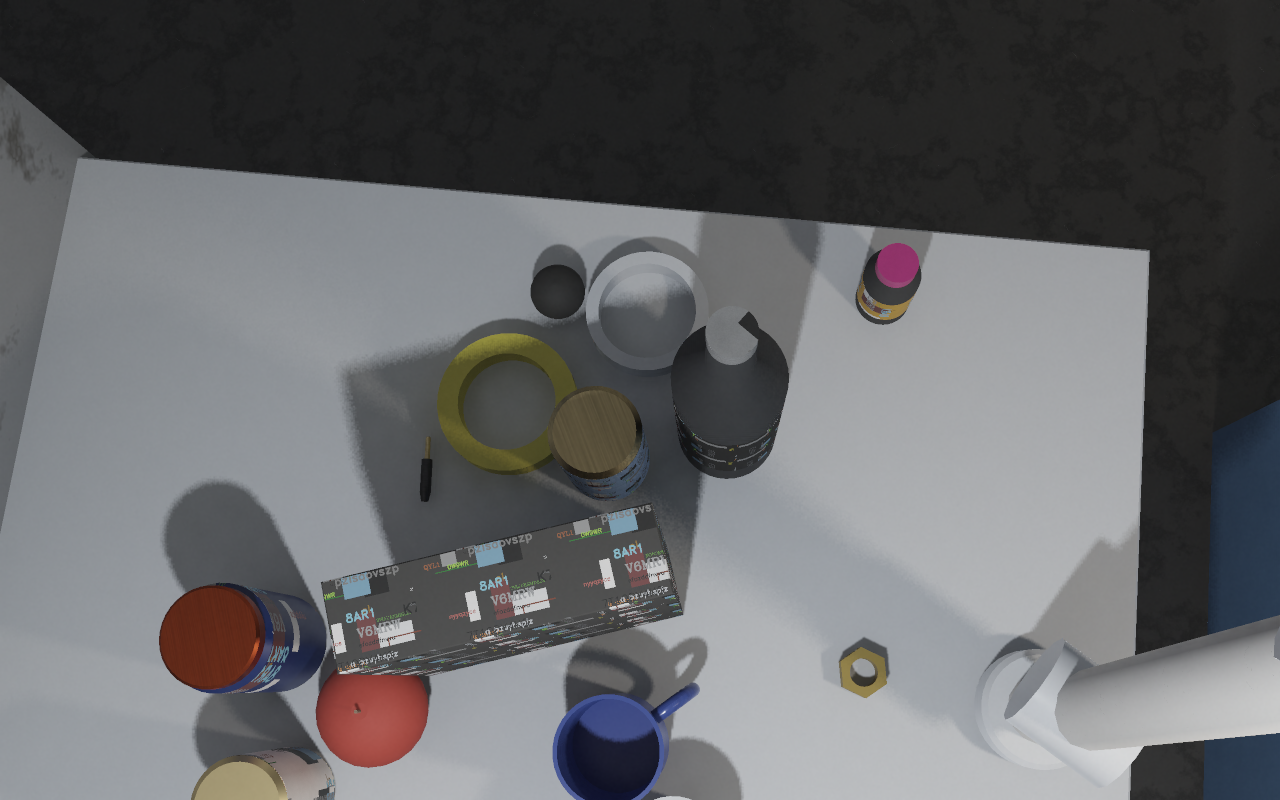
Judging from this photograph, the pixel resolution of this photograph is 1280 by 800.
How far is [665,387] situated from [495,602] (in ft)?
1.079

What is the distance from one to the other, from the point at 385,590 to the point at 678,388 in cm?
22.2

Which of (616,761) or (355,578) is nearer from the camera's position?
(355,578)

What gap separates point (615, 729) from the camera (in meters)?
0.992

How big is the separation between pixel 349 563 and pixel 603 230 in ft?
1.087

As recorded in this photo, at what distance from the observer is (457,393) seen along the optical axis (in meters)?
1.031

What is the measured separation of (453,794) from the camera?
0.993 metres

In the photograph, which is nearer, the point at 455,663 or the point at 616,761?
the point at 455,663

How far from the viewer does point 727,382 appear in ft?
2.622

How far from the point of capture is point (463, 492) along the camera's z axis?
103.9cm

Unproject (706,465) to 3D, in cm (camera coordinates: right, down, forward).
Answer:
(4.9, 4.9, 98.8)

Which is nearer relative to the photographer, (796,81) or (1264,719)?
(1264,719)

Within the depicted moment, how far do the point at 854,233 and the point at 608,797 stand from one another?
473 millimetres

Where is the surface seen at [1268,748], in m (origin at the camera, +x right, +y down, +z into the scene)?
(0.679, 0.377, 1.441)

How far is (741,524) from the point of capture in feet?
3.355

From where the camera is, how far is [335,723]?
3.078ft

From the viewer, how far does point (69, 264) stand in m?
1.096
